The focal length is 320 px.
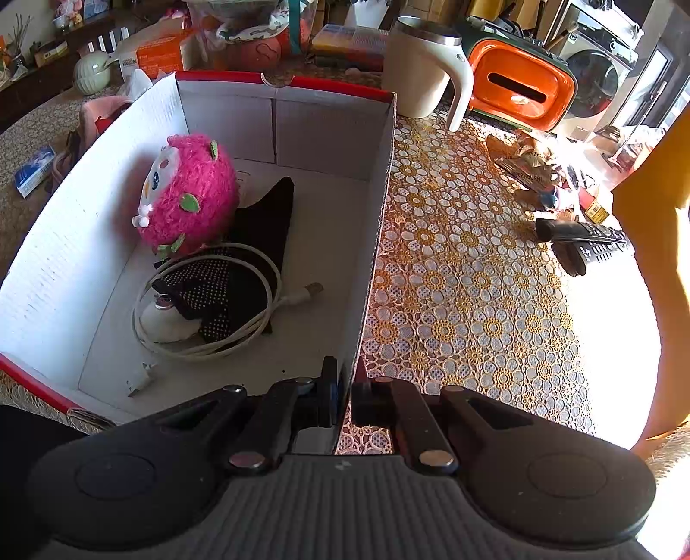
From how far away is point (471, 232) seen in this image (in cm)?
29.7

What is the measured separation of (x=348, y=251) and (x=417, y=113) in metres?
0.247

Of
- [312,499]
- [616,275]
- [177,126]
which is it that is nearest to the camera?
[312,499]

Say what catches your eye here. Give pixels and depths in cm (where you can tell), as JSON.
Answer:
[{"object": "coiled cable", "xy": [207, 301]}, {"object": "plush toy", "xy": [189, 194], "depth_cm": 18.2}, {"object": "box", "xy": [380, 181]}, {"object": "mug", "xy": [420, 71], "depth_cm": 31.0}]

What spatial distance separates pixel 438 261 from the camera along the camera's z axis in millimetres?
277

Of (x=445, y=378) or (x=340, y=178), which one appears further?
(x=340, y=178)

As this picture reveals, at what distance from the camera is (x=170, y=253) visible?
20.2cm

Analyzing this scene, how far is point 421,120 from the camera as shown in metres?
0.381

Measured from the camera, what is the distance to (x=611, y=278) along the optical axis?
30.0 cm

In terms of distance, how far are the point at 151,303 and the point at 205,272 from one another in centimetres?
4.7

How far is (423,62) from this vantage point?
0.297 metres

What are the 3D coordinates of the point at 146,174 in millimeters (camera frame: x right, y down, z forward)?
(-172, -98, 228)

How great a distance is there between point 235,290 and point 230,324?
26mm

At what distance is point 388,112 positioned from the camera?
0.226 metres

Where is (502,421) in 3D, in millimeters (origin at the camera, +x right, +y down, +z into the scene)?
(38, 32, 67)

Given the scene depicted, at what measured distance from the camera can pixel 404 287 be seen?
0.261m

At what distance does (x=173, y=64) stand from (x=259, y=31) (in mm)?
163

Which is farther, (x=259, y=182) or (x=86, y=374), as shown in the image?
(x=259, y=182)
